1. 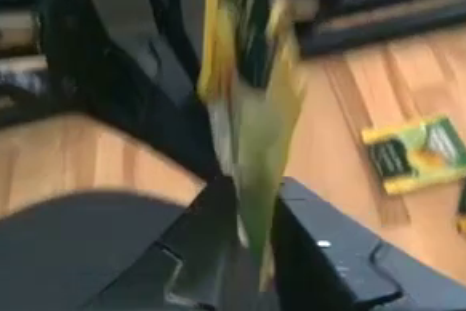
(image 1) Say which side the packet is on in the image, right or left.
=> Right.
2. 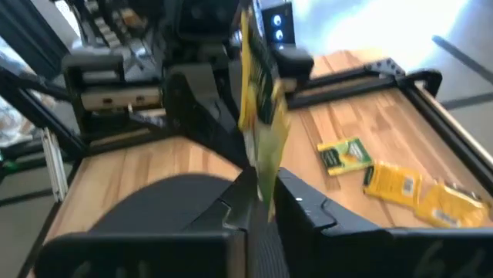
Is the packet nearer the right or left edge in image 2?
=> Right.
